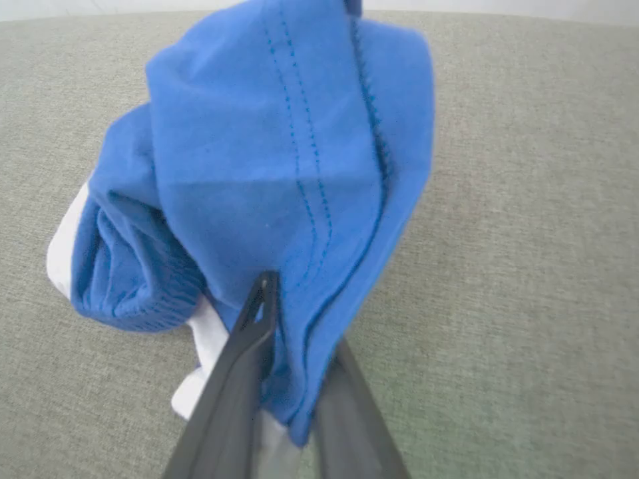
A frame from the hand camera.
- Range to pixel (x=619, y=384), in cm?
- about 12.7 centimeters
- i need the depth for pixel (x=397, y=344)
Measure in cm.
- about 13.3 centimeters
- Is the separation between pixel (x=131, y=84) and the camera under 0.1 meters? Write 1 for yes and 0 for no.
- 0
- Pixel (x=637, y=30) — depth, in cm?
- about 26.4 centimeters
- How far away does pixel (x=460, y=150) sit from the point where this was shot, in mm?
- about 183 millimeters
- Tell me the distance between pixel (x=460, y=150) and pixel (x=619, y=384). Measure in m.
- about 0.121 meters
